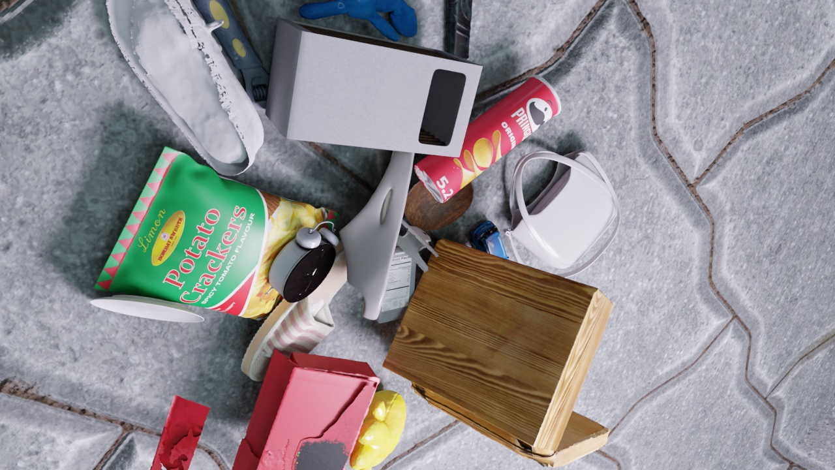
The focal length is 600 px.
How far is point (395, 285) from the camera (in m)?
0.924
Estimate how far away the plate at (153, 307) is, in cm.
75.7
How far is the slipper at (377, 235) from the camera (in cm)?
83.4
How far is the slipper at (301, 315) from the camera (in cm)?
88.7
